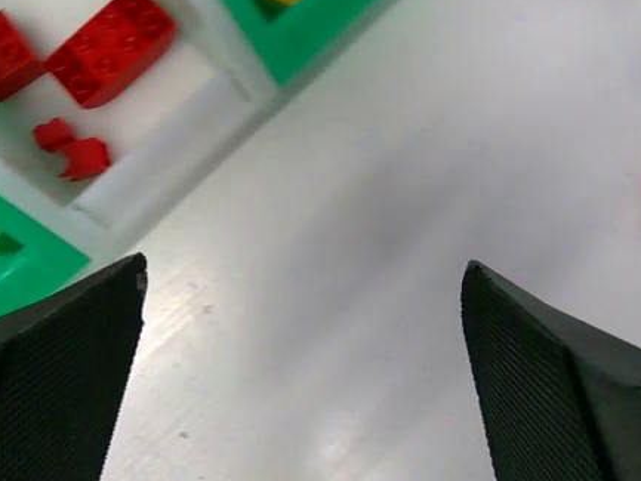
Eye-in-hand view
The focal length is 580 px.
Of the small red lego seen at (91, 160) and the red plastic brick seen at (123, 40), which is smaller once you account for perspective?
The small red lego.
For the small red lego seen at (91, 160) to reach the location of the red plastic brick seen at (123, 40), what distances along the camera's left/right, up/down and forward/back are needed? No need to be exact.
Right: 2 cm, then up: 6 cm, then back: 0 cm.
